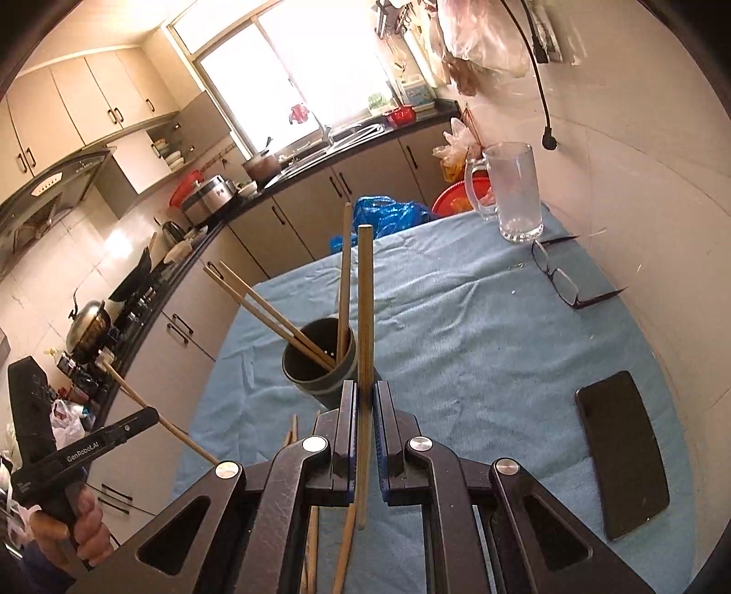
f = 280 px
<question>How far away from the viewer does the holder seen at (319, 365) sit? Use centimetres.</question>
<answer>Depth: 30.6cm.</answer>
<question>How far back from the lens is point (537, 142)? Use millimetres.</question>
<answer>I'd say 501mm.</answer>
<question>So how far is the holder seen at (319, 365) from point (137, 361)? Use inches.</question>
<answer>roughly 37.1in</answer>
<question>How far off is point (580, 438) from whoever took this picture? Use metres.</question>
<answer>0.184m.</answer>
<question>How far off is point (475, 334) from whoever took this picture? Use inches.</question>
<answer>Estimated at 12.7in.</answer>
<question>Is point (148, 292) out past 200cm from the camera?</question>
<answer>nope</answer>
